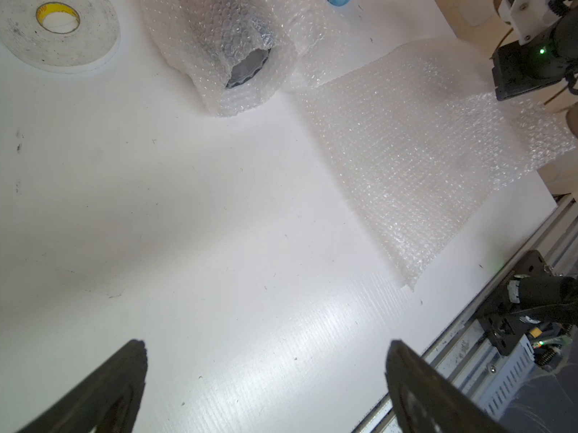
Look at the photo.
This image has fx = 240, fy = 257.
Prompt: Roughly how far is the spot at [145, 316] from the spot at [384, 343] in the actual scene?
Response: 28.8 cm.

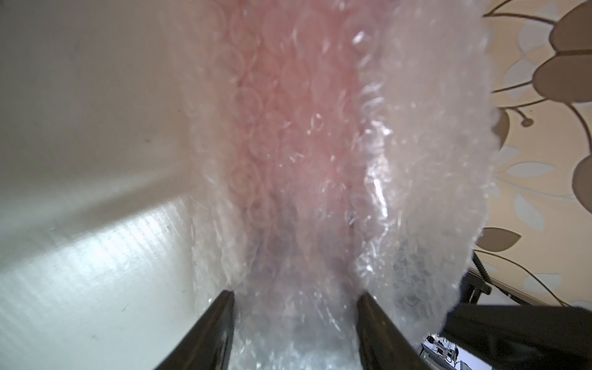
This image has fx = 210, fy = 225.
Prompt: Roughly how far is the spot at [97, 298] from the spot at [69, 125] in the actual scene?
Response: 8.1 cm.

